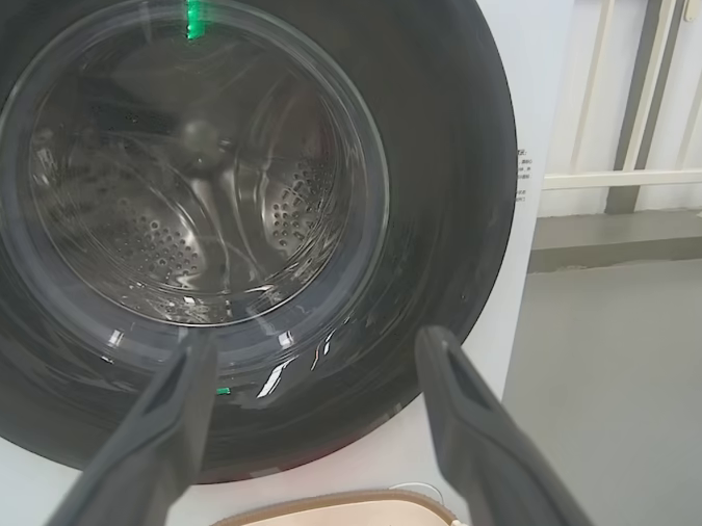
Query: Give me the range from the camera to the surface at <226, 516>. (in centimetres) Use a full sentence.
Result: The depth of the surface at <226, 516> is 50.8 centimetres.
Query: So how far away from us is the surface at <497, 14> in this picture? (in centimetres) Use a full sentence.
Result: Looking through the camera, the surface at <497, 14> is about 38.5 centimetres away.
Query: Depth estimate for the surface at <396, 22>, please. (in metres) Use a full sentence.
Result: The surface at <396, 22> sits 0.338 metres from the camera.
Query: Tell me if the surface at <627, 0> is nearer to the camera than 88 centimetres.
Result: No.
